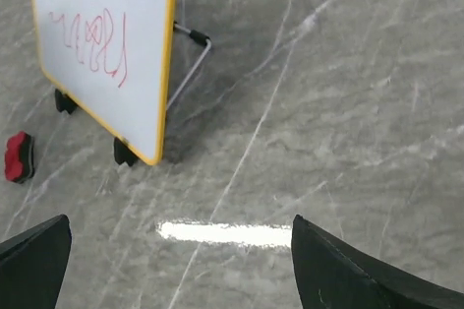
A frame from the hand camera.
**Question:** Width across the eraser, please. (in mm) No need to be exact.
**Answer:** 41

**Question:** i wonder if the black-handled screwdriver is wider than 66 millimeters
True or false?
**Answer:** not in the image

